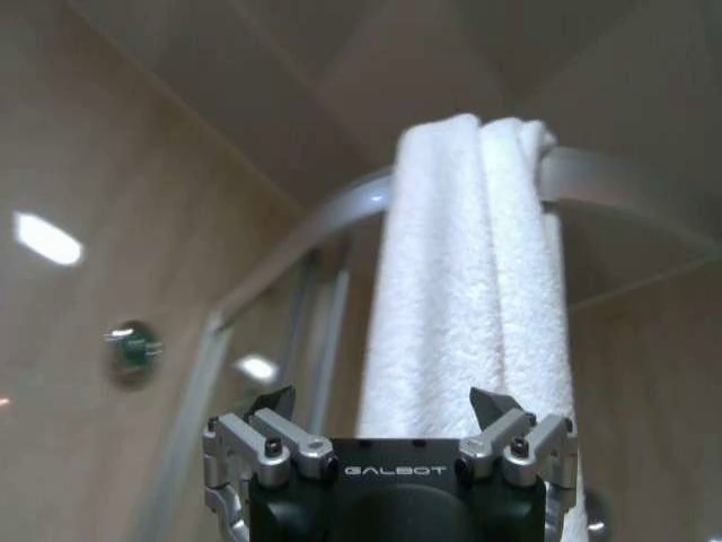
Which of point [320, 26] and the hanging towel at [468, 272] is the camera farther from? point [320, 26]
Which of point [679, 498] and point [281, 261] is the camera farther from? point [679, 498]
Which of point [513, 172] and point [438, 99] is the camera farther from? point [438, 99]
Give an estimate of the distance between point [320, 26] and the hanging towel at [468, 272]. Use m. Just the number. 0.589
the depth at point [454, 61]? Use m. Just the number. 0.729
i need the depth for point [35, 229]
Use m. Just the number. 0.670
